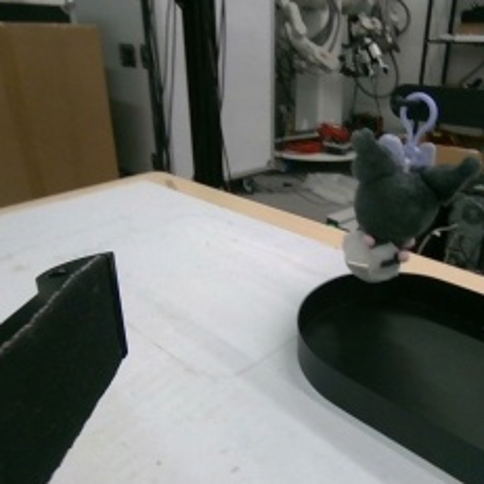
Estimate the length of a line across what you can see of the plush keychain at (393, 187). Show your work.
True span: about 7.5 cm
Edges: (356, 157), (433, 219)
Apparent span = sqrt((433 - 356)^2 + (219 - 157)^2) = 99 px
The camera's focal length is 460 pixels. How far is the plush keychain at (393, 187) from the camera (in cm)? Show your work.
Depth = focal length * true span / apparent span = 460 * 7.5 / 99 = 34.8 cm
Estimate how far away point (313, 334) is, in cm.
37.1
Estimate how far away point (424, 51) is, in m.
3.209
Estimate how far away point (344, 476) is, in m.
0.254
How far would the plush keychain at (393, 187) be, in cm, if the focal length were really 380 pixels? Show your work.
Depth = focal length * true span / apparent span = 380 * 7.5 / 99 = 28.8 cm
